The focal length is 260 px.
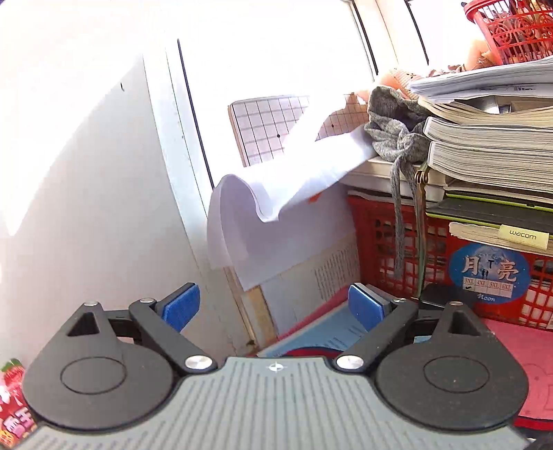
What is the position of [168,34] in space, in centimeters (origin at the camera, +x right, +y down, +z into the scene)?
(-10.9, -19.0, 19.2)

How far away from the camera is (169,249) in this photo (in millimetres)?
217

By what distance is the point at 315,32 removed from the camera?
0.330 meters

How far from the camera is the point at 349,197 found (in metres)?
0.330

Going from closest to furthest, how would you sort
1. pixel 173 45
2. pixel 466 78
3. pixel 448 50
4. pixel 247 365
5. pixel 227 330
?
pixel 247 365 < pixel 466 78 < pixel 173 45 < pixel 227 330 < pixel 448 50

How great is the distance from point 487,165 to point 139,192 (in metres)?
0.292

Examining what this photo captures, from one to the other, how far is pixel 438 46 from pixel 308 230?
44.8 cm

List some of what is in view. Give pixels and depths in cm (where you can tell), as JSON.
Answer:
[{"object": "grey knitted cloth", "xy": [397, 135]}, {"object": "red crate", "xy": [446, 256], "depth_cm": 24.5}, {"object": "blue paper sheet", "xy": [325, 332], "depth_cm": 28.5}]

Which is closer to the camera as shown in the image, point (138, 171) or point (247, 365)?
point (247, 365)

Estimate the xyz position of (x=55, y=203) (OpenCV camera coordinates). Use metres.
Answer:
(-0.183, -0.017, 0.155)

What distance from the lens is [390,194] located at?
27.2 centimetres

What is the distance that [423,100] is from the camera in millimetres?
215

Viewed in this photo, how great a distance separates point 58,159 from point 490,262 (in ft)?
1.381

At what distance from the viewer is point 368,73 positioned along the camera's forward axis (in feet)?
1.320

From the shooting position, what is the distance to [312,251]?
31.1 centimetres

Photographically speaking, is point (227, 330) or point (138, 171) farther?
point (227, 330)

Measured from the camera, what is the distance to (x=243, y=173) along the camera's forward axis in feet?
0.639

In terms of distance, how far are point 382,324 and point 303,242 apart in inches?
8.97
